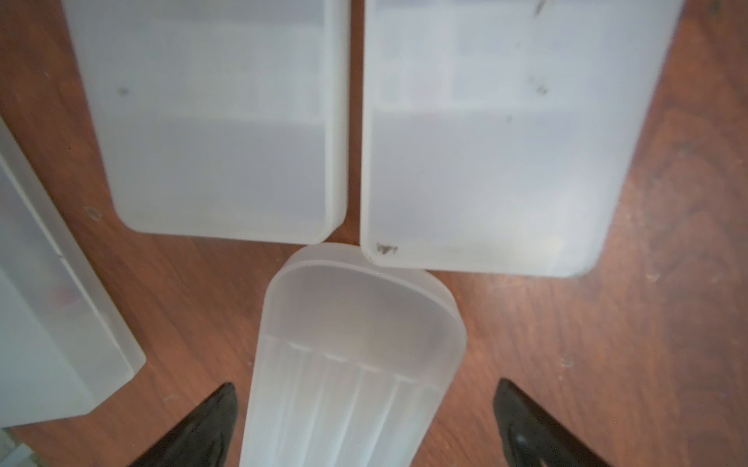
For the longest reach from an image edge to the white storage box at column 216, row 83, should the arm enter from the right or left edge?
right

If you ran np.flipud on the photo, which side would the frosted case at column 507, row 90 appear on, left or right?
right

